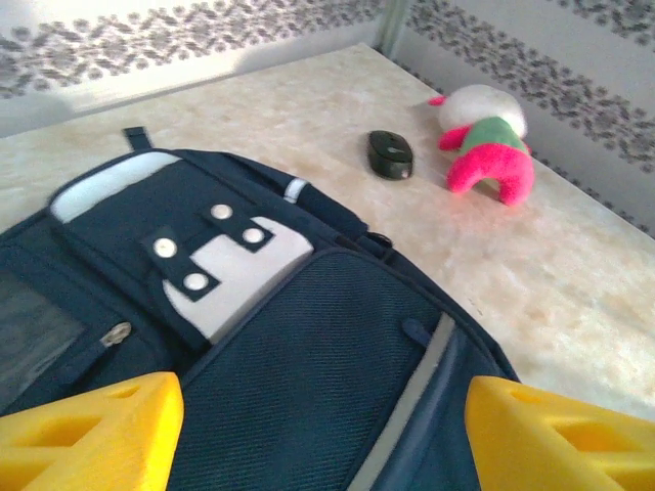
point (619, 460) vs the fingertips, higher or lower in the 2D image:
Lower.
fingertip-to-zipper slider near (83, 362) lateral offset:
Left: 5.6 inches.
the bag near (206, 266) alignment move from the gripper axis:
Left: 3.3 inches, then down: 2.6 inches.
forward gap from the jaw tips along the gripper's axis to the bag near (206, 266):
7.3 inches.
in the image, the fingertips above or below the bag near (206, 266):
Below.
